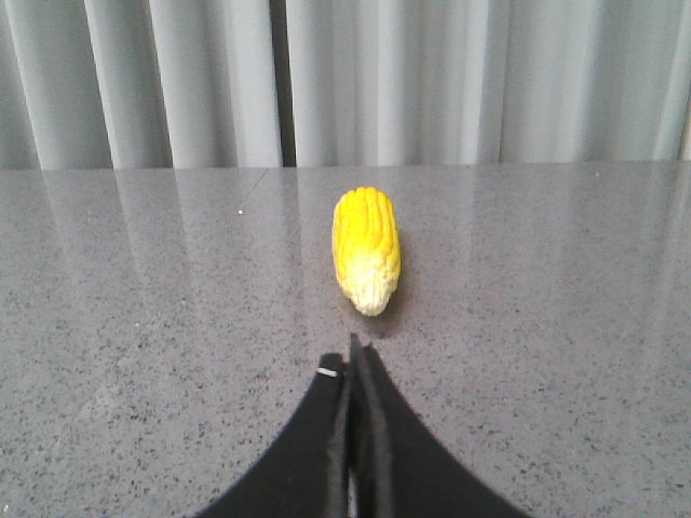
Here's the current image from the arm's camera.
Query: need distance the point at (680, 420) to the corn at pixel (366, 248)
Answer in cm.
Result: About 19 cm.
Query: Roughly how far is the point at (538, 441) from the point at (592, 62) in the actual scene in cm?
Result: About 58 cm.
Query: Please compare the corn at pixel (366, 248) and the point at (591, 445) and say which is nearer to the camera.
Result: The point at (591, 445).
Query: Check whether the distance from the camera to the point at (404, 344) exceeds 10 cm.
Result: Yes.
Query: I need the depth offset of the point at (592, 62) relative to the point at (603, 346), please. Answer in cm.
Result: About 36 cm.
Query: If I'm looking through this camera, how far away is the point at (680, 420) in cm?
Result: About 24 cm.
Query: Checking: how far is the point at (273, 412) from my camera right now in cm?
Result: About 26 cm.
